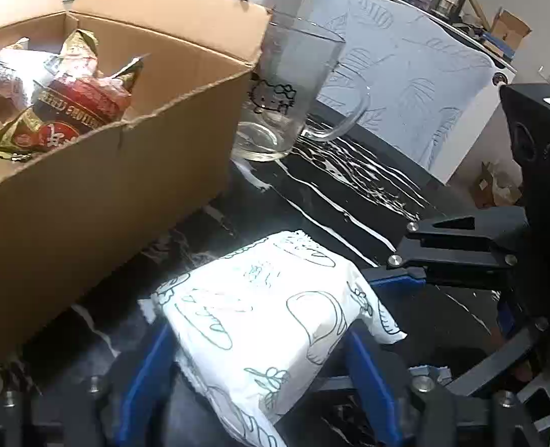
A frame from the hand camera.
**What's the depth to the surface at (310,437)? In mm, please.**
Roughly 114 millimeters

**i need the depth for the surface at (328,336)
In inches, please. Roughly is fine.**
Roughly 4 inches

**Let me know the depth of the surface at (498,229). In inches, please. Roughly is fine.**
Roughly 5 inches

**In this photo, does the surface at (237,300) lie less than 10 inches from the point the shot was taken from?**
Yes

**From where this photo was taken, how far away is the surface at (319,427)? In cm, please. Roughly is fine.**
Roughly 12 centimeters

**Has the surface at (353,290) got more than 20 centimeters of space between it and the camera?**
No

